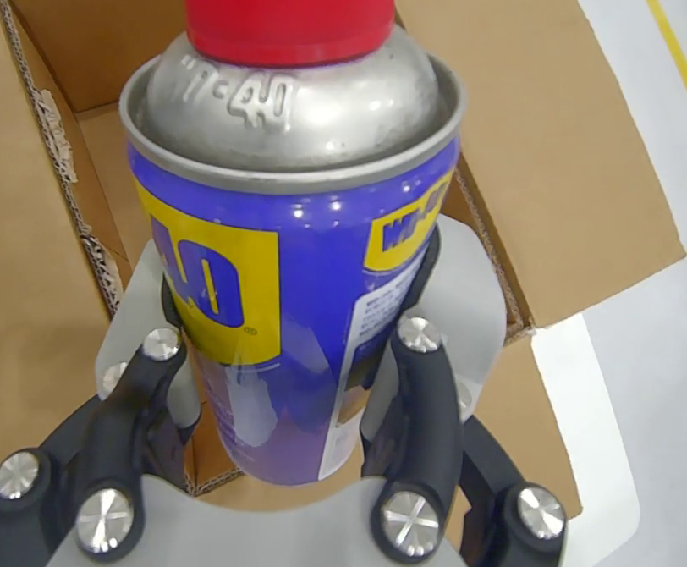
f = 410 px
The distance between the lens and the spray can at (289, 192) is 2.4 in.
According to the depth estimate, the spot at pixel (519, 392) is 10.8 in from the camera.
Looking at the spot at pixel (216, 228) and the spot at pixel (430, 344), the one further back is the spot at pixel (430, 344).
